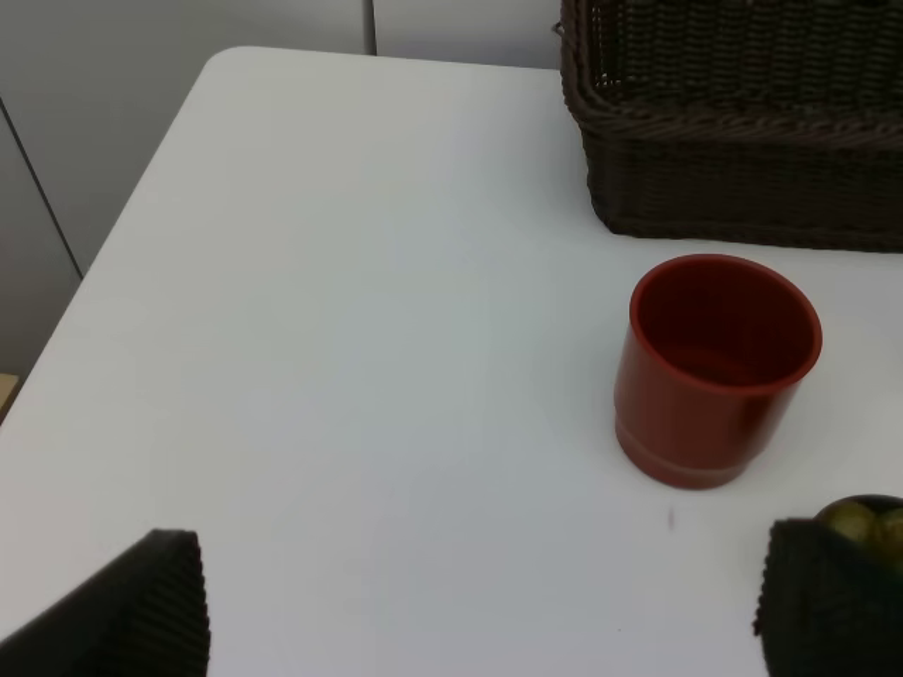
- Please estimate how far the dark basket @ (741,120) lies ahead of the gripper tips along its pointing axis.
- Roughly 0.341 m
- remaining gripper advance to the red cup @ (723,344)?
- Roughly 0.289 m
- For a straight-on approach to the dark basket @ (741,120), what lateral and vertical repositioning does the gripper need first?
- 0.141 m right, then 0.009 m up
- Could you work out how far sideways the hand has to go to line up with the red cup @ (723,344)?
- 0.129 m right
